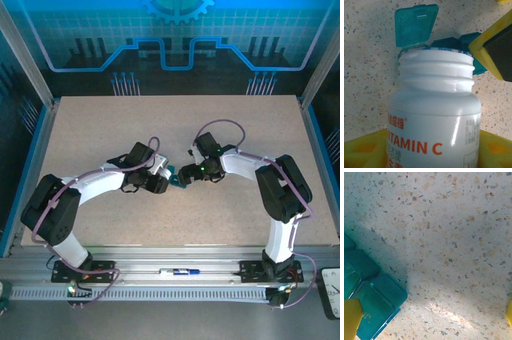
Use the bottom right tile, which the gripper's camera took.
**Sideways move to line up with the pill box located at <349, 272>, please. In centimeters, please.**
5.6 centimeters to the left, roughly.

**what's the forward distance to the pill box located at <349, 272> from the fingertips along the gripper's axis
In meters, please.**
About 0.012 meters.

